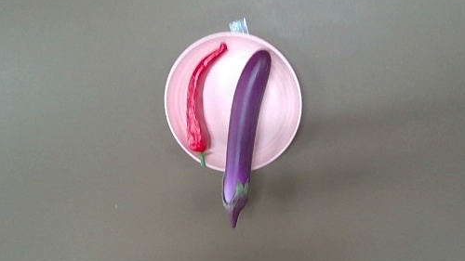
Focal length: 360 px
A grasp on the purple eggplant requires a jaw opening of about 1.4 inches.
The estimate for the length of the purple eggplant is 9.1 inches.
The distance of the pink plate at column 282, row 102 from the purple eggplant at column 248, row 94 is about 2.3 inches.
